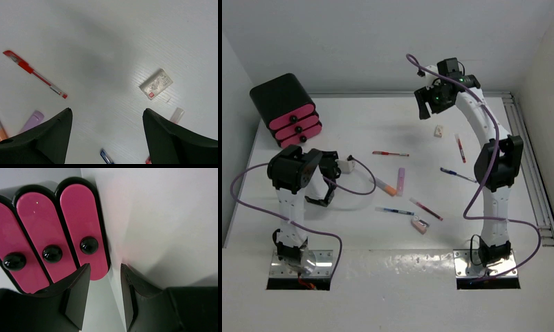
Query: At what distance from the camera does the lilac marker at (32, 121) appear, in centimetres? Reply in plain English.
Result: In this image, the depth of the lilac marker at (32, 121) is roughly 31.8 centimeters.
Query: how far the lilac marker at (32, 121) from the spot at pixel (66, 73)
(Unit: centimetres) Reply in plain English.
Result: From the lilac marker at (32, 121) to the spot at pixel (66, 73) it is 12.1 centimeters.
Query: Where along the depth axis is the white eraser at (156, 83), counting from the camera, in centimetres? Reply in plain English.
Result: Along the camera's viewing axis, the white eraser at (156, 83) is 29.2 centimeters out.
